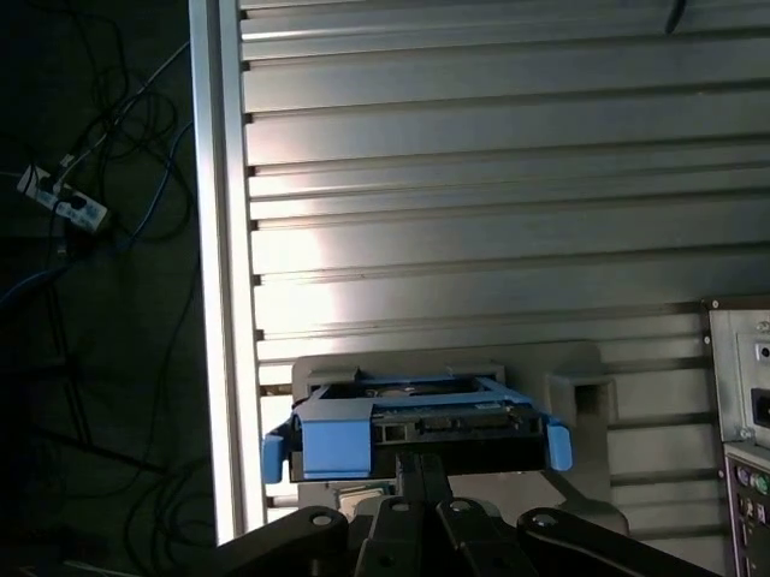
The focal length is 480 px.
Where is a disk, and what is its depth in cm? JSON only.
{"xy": [415, 422], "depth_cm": 18.7}
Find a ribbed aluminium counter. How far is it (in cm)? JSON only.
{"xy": [481, 179], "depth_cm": 34.6}
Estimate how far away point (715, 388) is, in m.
0.333
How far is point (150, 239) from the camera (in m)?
1.169
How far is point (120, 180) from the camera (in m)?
1.175
